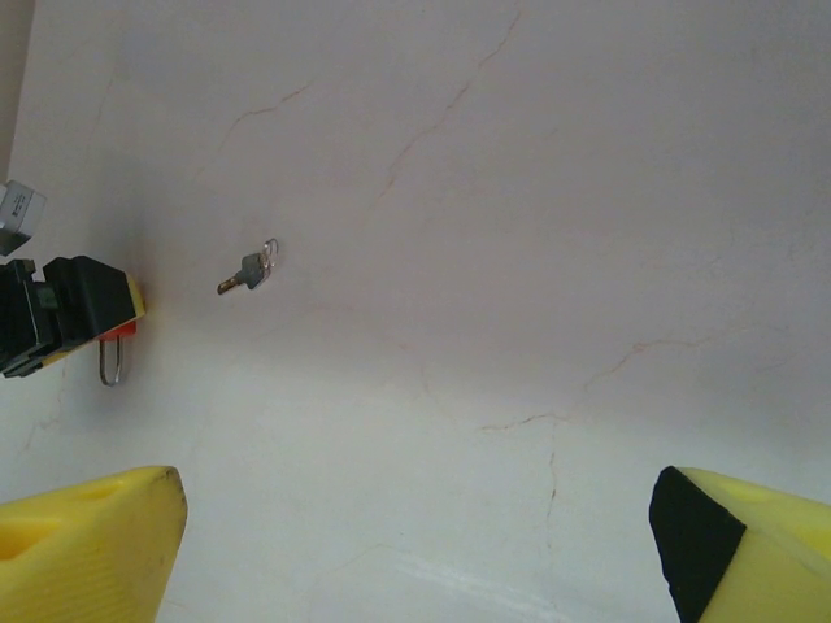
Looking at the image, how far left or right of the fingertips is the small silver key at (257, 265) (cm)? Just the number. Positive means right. -11.0
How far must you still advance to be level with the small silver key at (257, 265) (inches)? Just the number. 10.1
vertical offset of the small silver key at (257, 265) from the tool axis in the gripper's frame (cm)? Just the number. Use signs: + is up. -5.7
